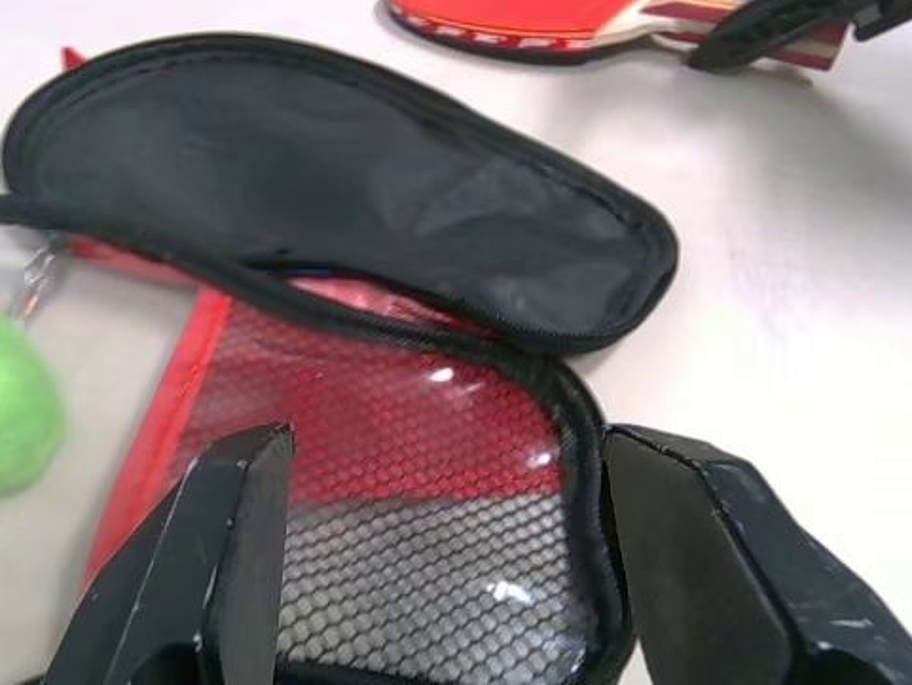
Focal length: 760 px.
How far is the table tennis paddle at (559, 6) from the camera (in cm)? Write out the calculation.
Real size ~ 17.6 cm
Endpoints: (387, 6), (738, 6)
Size in pixels = 738 - 387 = 351 px
Distance = focal length * real size / size in pixels = 760 * 17.6 / 351 = 38.1 cm
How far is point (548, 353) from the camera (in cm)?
21.0
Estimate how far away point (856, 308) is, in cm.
24.5
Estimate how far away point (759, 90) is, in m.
0.347
